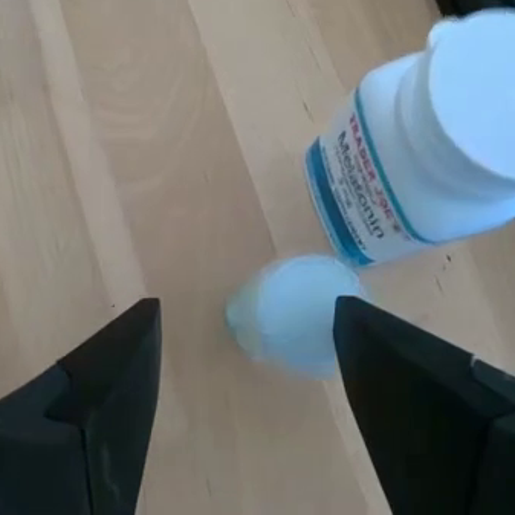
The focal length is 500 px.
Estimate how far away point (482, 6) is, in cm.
18.7
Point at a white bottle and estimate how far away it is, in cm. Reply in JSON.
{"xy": [465, 124], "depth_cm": 10.0}
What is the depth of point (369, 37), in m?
0.196
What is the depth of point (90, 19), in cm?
18.9
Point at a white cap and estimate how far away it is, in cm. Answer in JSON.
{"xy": [509, 97], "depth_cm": 10.1}
